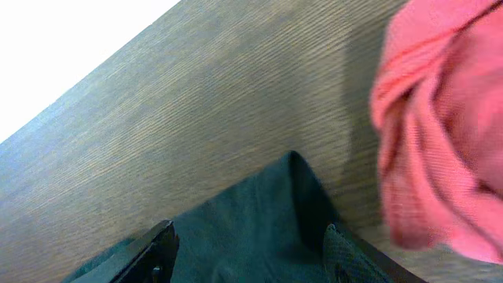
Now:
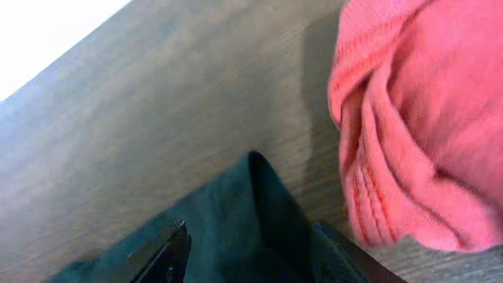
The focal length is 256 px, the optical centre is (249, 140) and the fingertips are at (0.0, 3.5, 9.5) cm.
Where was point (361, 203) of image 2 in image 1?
[397, 209]
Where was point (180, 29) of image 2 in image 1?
[226, 30]
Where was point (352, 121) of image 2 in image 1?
[393, 130]
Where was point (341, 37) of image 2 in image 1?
[387, 48]
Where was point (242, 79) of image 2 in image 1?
[284, 80]
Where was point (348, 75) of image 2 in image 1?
[392, 86]
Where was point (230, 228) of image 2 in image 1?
[268, 221]
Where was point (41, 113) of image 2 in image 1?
[98, 105]
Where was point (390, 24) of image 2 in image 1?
[437, 39]
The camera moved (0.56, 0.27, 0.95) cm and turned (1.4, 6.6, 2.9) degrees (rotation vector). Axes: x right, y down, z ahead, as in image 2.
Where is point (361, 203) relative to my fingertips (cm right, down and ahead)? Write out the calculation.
Match in image 1: (397, 209)
Lens distortion: small
Corrected for the turn = (397, 209) rotated by (-1.4, -6.6, -2.9) degrees = (364, 205)
Parallax in x = 364 − 361 = 3 px, too small to triangulate
Estimated depth ≈ 8.0 cm
Right of the camera = (x − centre x) × depth / focal length = (361 − 249) × 8.0 / 256 = 3.5 cm
Down from the camera = (y − centre y) × depth / focal length = (203 − 140) × 8.0 / 256 = 2.0 cm
From the fingertips = (right, down, depth) − fingertips = (3.5, 2.0, 8.0) − (0.0, 3.5, 9.5) = (3.5, -1.5, -1.5) cm
Between the fingers? no
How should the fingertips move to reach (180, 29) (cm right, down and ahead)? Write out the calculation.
Match in image 1: (226, 30)
Lens distortion: small
Corrected for the turn = (226, 30) rotated by (-1.4, -6.6, -2.9) degrees = (191, 37)
Parallax in x = 191 − 180 = 11 px
Pixels from centre = 191 − 249 = -58 px
Depth = (focal length × move right − pixels from centre × move ahead) / parallax = (256 × 0.56 − (-58) × 0.95) / 11 = (143.36 − (-55.1)) / 11 = 198.46 / 11 = 18.0 cm
Right of the camera = (x − centre x) × depth / focal length = (180 − 249) × 18.0 / 256 = -4.9 cm
Down from the camera = (y − centre y) × depth / focal length = (29 − 140) × 18.0 / 256 = -7.8 cm
From the fingertips = (right, down, depth) − fingertips = (-4.9, -7.8, 18.0) − (0.0, 3.5, 9.5) = (-4.9, -11.3, 8.5) cm
Between the fingers? no
